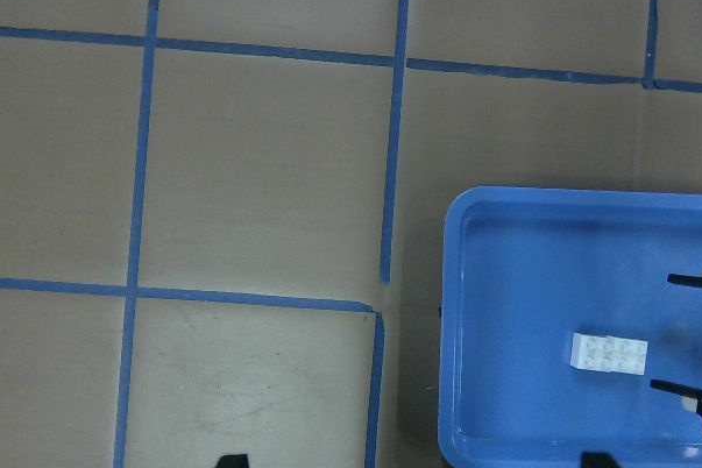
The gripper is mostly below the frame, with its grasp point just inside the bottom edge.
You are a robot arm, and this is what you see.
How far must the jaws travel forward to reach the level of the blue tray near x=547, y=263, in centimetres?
37.5cm.

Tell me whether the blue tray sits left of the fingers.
Nope.

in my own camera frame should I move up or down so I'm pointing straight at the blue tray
Up.

